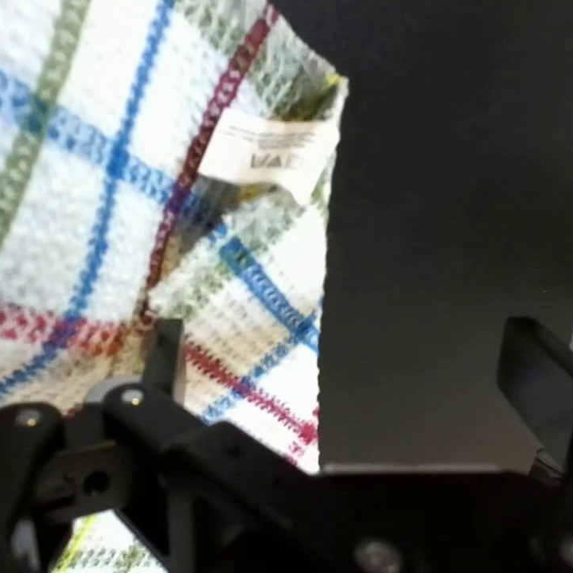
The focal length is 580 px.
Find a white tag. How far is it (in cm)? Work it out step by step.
Pixel: (274, 152)
Opposite edges: (214, 131), (325, 164)
Size in pixels = √((325 - 214)² + (164 - 131)²) = 116 px
Physical size ≈ 3.3 cm
Distance from the camera = focal length × physical size / size in pixels = 580 × 3.3 / 116 = 16.5 cm
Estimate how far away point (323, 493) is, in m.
0.083
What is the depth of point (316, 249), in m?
0.194
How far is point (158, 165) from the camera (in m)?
0.154
